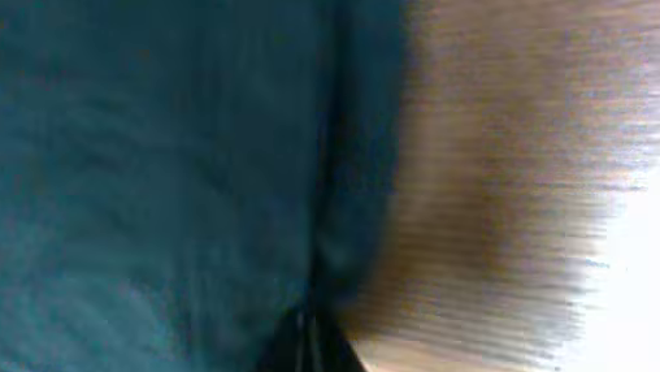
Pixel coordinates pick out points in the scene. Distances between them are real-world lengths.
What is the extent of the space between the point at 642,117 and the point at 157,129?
9.4 centimetres

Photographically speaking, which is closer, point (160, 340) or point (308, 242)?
point (308, 242)

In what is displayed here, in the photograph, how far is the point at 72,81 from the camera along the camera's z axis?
0.333ft

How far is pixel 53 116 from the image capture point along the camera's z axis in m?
0.11

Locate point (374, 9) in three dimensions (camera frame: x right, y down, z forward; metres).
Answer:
(0.008, -0.031, 0.073)

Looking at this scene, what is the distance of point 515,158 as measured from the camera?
0.240ft

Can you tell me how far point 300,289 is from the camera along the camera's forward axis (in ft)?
0.32

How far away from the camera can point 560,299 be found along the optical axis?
0.257ft

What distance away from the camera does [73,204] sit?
11.7cm

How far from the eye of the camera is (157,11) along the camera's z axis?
8.6cm

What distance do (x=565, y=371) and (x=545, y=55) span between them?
59 millimetres

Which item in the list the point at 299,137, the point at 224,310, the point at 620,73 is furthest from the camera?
the point at 224,310

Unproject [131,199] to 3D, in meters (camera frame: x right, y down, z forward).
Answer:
(-0.052, 0.004, 0.108)

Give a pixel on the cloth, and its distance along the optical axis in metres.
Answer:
(122, 155), 0.104 metres

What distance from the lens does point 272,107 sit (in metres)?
0.09

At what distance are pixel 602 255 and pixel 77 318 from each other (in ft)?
0.48

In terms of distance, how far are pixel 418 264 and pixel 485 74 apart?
0.04 metres

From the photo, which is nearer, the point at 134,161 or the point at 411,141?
the point at 411,141
